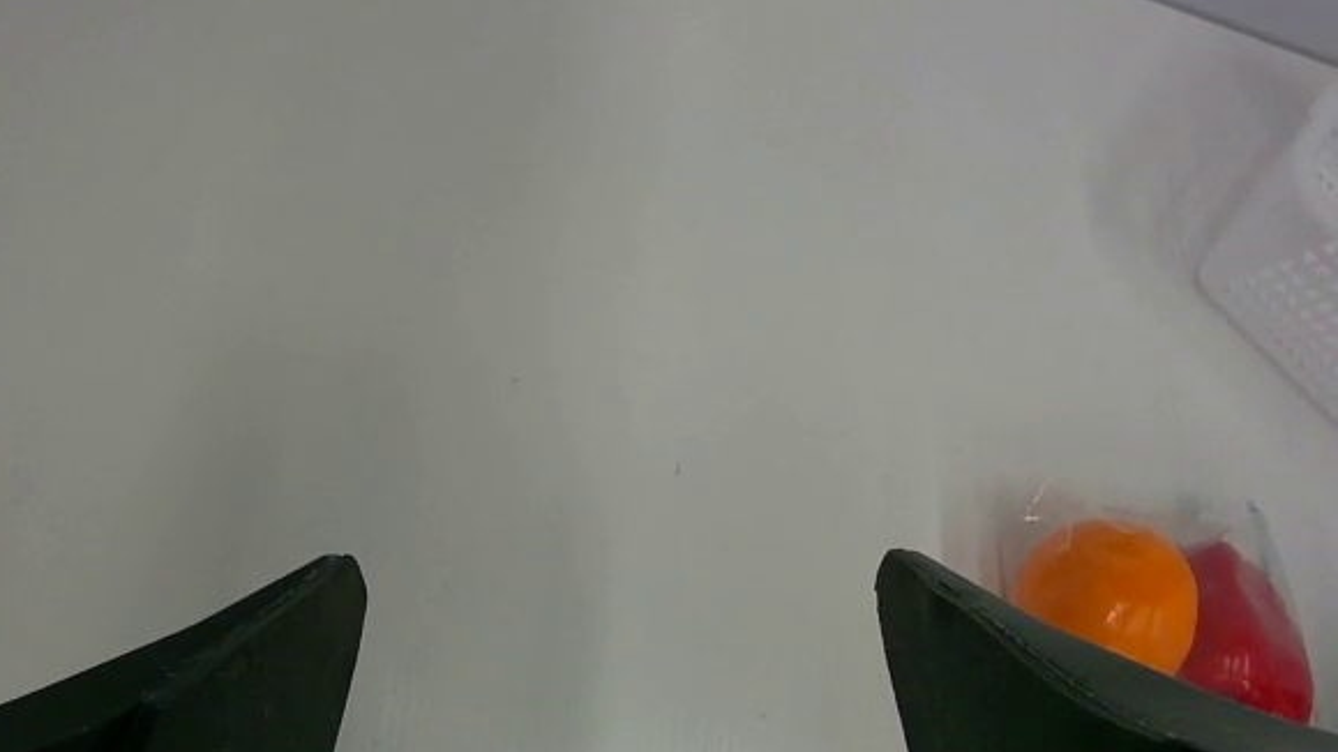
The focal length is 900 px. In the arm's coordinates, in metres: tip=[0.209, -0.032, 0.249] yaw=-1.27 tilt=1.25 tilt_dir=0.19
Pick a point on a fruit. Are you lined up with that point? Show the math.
Fruit: at (1115, 584)
Going straight down, the gripper lands at: (452, 707)
Error right in the picture ~ 0.273 m
Error up in the picture ~ 0.052 m
Picture right, in the arm's axes = (cos(yaw), sin(yaw)) = (cos(-1.27), sin(-1.27)) = (0.296, -0.955)
Picture up, in the arm's axes = (-sin(yaw), cos(yaw)) = (0.955, 0.296)
Move = error right * picture right + error up * picture up = 0.273 * (0.296, -0.955) + 0.052 * (0.955, 0.296) = (0.130, -0.245) m
New position = tip + move = (0.209, -0.032) + (0.130, -0.245) = (0.339, -0.277) m
Distance to move = sqrt(0.130**2 + (-0.245)**2) = 0.277 m
Lined up (within 0.02 m)? 0.277 >= 0.02, so no
